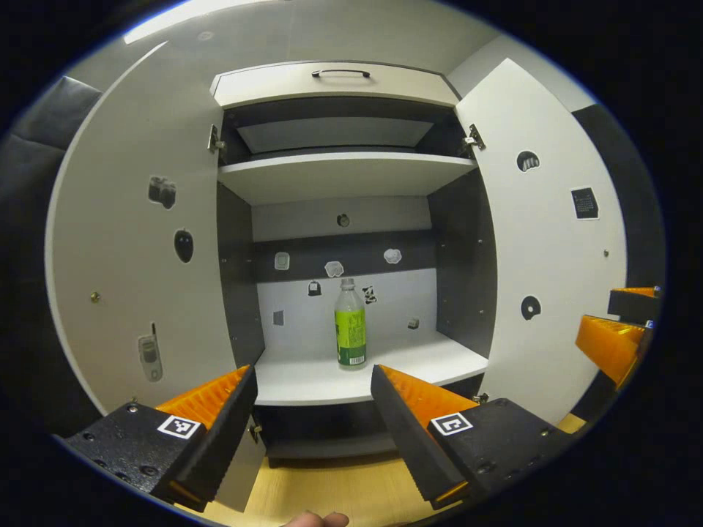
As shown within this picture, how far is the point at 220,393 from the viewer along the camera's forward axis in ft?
0.312

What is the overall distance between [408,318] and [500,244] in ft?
1.142

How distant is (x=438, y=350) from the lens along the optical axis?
48.1 cm

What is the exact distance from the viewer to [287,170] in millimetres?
373

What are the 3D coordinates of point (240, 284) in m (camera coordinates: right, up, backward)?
(-0.217, -0.047, -0.422)

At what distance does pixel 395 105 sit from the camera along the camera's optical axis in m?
0.363

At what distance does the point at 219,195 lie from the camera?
1.140 ft

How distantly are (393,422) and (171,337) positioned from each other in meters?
0.205

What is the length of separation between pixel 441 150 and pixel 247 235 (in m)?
0.515

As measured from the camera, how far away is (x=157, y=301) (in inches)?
5.98

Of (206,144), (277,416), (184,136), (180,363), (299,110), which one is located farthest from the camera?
(277,416)

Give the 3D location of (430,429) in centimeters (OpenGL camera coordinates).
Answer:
(3.7, -7.6, -6.9)

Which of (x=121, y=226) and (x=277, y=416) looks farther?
(x=277, y=416)

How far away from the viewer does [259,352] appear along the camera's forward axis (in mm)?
494

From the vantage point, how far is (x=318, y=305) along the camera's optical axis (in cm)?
56.6

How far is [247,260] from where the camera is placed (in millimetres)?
484

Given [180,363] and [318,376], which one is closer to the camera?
[180,363]

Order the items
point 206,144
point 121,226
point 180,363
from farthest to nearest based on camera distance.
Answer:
point 206,144 > point 180,363 > point 121,226

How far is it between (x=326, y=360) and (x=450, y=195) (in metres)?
0.513

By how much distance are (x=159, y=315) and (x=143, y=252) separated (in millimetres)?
66

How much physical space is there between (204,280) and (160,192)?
137 millimetres

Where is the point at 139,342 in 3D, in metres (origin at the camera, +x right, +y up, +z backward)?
(-0.161, -0.071, -0.115)

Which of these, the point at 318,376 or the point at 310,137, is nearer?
the point at 318,376
